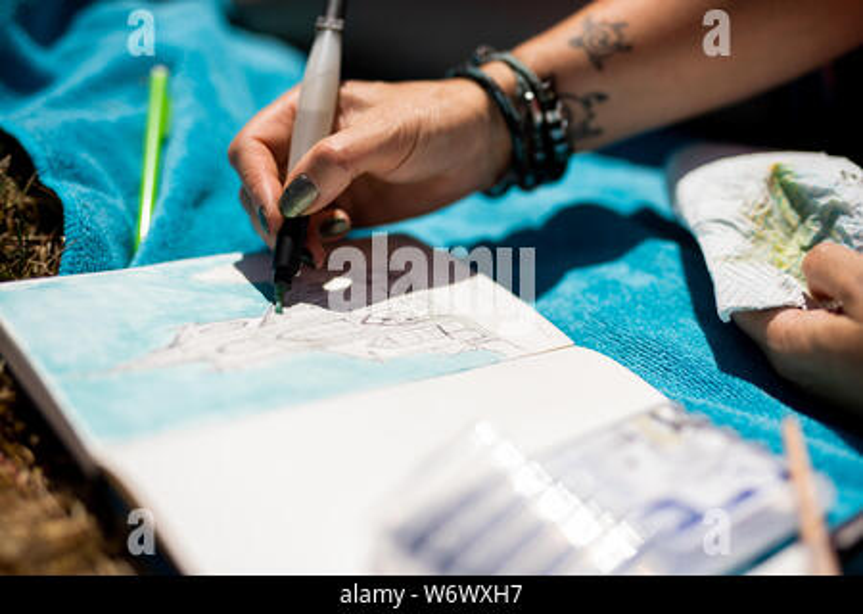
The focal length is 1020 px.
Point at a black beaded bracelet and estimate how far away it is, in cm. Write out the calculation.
Pixel: (530, 123)
Edges: (505, 52), (549, 181)
Size in the image = √((549 − 505)² + (181 − 52)²) = 136 px
True size ≈ 6.2 cm
Distance from the camera = focal length × true size ÷ size in the image = 1020 × 6.2 ÷ 136 = 46.5 cm
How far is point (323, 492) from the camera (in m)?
0.29
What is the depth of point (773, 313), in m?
0.37
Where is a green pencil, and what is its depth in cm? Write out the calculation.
Pixel: (152, 150)
Edges: (137, 250), (162, 66)
Size in the image = √((162 − 137)² + (250 − 66)²) = 186 px
True size ≈ 8.8 cm
Distance from the camera = focal length × true size ÷ size in the image = 1020 × 8.8 ÷ 186 = 48.3 cm
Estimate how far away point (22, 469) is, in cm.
31.3
